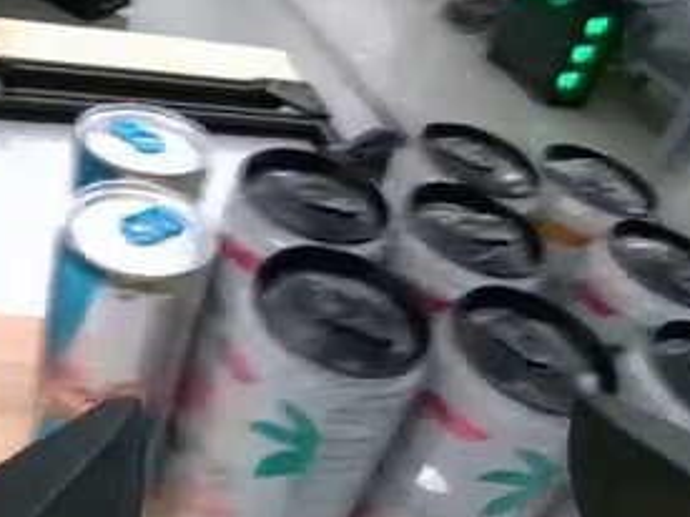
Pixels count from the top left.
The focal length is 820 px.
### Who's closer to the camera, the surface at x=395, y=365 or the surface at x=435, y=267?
the surface at x=395, y=365

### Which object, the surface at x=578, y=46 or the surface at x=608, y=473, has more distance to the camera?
the surface at x=578, y=46

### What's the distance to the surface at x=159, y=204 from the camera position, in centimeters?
around 28.0 cm

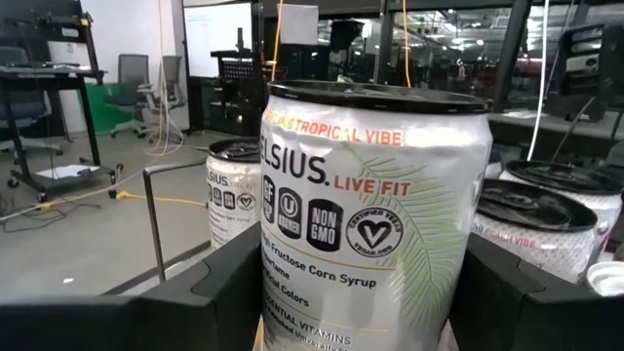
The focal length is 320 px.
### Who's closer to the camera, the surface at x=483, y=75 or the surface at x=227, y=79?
the surface at x=227, y=79

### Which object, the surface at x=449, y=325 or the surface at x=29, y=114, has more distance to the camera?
the surface at x=29, y=114

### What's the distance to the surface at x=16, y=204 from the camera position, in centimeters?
around 231.9 cm

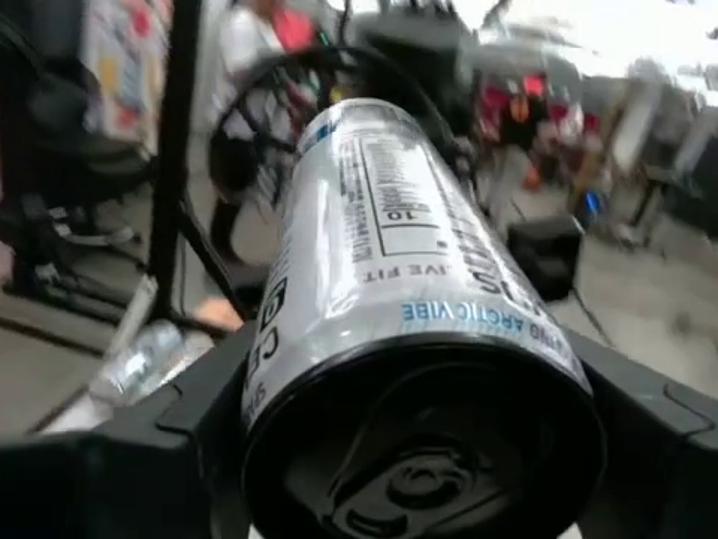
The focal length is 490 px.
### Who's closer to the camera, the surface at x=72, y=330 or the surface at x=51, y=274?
the surface at x=51, y=274

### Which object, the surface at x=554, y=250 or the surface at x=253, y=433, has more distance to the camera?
the surface at x=554, y=250

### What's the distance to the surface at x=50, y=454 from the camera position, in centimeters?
around 3.8 cm

